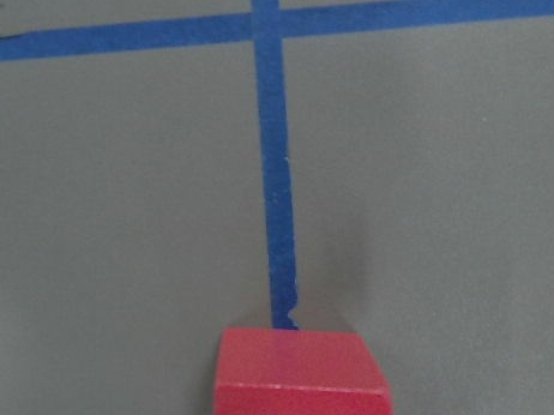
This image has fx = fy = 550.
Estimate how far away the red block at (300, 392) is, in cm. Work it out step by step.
Real size ~ 4.7 cm
Edges: (215, 392), (390, 392)
Size in pixels = 390 - 215 = 175 px
Distance = focal length * real size / size in pixels = 550 * 4.7 / 175 = 14.8 cm
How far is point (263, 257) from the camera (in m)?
0.202
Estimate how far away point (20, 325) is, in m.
0.211
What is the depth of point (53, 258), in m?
0.209
